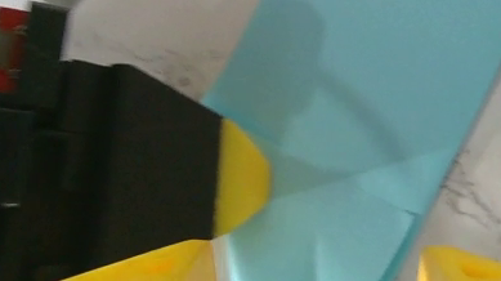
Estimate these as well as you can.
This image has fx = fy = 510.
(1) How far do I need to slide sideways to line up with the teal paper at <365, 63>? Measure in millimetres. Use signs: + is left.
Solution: -17
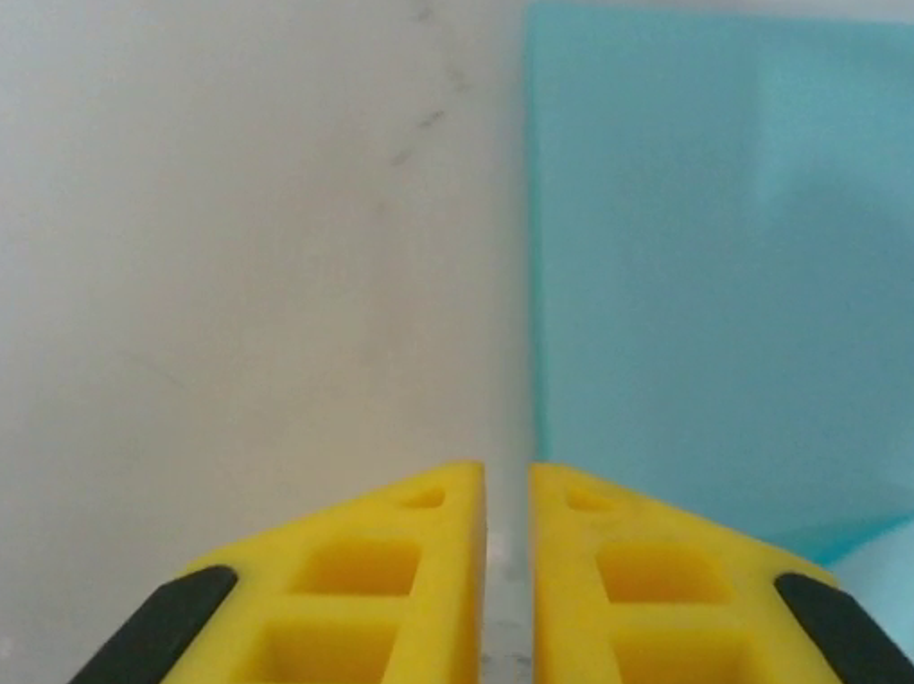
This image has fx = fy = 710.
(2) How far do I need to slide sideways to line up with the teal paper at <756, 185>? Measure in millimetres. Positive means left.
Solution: -43
